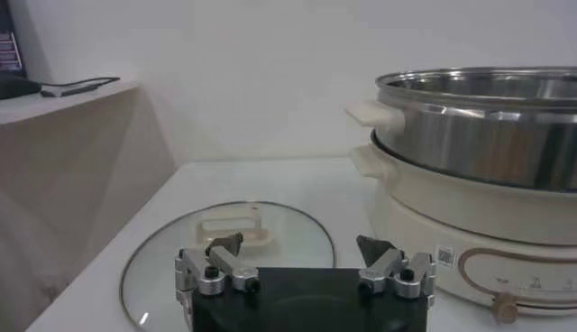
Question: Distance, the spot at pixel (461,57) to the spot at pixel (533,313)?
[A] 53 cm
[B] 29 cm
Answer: A

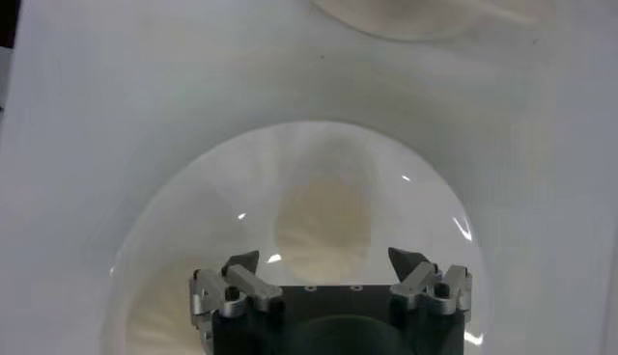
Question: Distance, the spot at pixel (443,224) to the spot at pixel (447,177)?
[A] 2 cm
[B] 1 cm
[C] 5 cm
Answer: C

